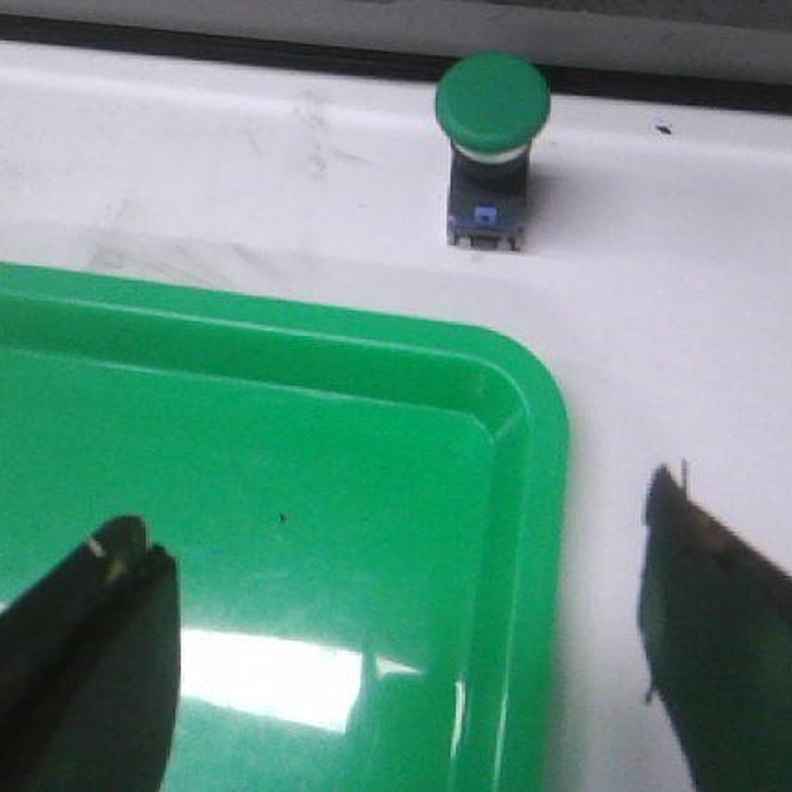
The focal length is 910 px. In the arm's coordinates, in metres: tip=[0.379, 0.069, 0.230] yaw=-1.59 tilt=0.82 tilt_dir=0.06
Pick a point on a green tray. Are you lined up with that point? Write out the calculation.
Green tray: at (344, 473)
Where the gripper would land if lowered vertically: (457, 696)
Offset right in the picture ≈ -0.037 m
Offset up in the picture ≈ 0.074 m
Picture right, in the arm's axes = (cos(yaw), sin(yaw)) = (cos(-1.59), sin(-1.59)) = (-0.019, -1.000)
Picture up, in the arm's axes = (-sin(yaw), cos(yaw)) = (1.000, -0.019)
Move = offset right · picture right + offset up · picture up = -0.037 · (-0.019, -1.000) + 0.074 · (1.000, -0.019) = (0.075, 0.036) m
Goal = tip + move = (0.379, 0.069) + (0.075, 0.036) = (0.454, 0.105) m
Length of the move = √(0.075² + 0.036²) = 0.083 m
Lined up (within 0.02 m)? 0.083 ≥ 0.02, so no
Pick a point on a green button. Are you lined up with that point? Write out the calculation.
Green button: at (492, 95)
Where the gripper would land if lowered vertically: (457, 696)
Offset right in the picture ≈ 0.022 m
Offset up in the picture ≈ 0.178 m
Picture right, in the arm's axes = (cos(yaw), sin(yaw)) = (cos(-1.59), sin(-1.59)) = (-0.019, -1.000)
Picture up, in the arm's axes = (-sin(yaw), cos(yaw)) = (1.000, -0.019)
Move = offset right · picture right + offset up · picture up = 0.022 · (-0.019, -1.000) + 0.178 · (1.000, -0.019) = (0.178, -0.025) m
Goal = tip + move = (0.379, 0.069) + (0.178, -0.025) = (0.557, 0.044) m
Length of the move = √(0.178² + (-0.025)²) = 0.180 m
Lined up (within 0.02 m)? 0.180 ≥ 0.02, so no
